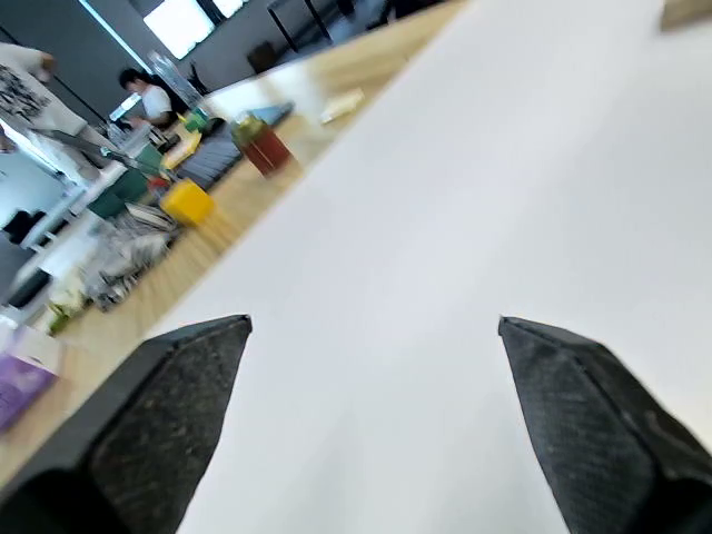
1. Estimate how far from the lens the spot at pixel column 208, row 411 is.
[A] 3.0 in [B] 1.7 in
A
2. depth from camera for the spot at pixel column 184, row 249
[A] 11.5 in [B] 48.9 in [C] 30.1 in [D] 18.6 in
D
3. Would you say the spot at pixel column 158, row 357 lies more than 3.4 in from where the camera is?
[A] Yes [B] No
B
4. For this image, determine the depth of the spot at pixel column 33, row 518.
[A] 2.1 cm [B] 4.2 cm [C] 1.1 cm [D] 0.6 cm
B
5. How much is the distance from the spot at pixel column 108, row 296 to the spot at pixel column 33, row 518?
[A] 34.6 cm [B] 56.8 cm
B
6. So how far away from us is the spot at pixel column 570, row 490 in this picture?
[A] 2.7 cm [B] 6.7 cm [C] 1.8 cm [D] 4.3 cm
B
